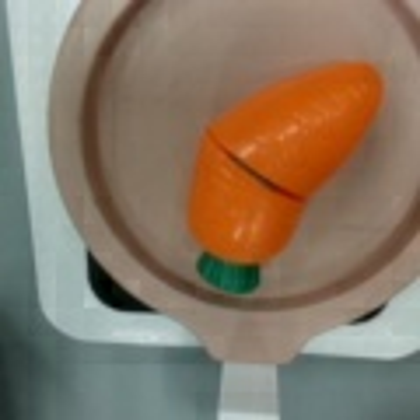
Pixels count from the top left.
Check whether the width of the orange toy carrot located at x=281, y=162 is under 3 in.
Yes.
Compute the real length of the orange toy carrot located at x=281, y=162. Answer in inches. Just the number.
2.4
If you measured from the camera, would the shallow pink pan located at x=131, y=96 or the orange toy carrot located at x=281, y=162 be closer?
orange toy carrot
